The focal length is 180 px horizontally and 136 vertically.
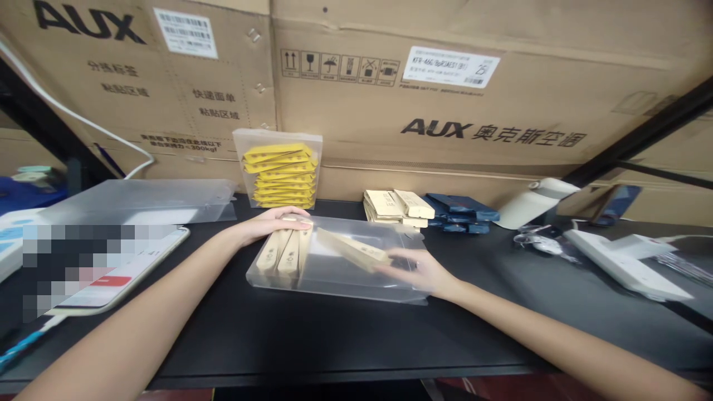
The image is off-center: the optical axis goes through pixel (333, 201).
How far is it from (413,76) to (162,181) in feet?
1.771

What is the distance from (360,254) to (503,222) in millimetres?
456

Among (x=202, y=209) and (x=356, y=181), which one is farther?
(x=356, y=181)

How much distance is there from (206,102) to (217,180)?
0.642 feet

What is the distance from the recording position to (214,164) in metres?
0.393

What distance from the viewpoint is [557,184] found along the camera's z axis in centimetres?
37.9

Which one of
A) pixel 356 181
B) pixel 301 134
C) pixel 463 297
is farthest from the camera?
pixel 356 181

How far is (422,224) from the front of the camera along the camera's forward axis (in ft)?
1.221

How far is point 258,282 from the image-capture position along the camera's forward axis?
0.780ft

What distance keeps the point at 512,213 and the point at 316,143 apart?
0.540 metres

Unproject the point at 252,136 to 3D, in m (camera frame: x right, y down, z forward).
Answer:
(-0.135, -0.144, 0.294)

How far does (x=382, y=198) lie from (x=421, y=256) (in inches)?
7.64

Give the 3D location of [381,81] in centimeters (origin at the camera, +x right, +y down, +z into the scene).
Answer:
(7.7, -25.5, 28.1)

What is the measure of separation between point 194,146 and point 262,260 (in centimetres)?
34.5

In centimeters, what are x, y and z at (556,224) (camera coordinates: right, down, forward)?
(63.3, 8.5, 50.0)

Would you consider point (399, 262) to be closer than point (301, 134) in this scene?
Yes

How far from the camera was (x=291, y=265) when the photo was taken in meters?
0.232

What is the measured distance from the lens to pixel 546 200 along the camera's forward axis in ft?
1.339

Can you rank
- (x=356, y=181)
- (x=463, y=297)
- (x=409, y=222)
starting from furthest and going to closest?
(x=356, y=181), (x=409, y=222), (x=463, y=297)

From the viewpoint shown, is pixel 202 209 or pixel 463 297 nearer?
pixel 463 297

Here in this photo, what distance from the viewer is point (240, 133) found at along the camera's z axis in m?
0.289

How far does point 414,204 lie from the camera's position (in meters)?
0.377

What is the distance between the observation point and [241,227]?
0.272 metres
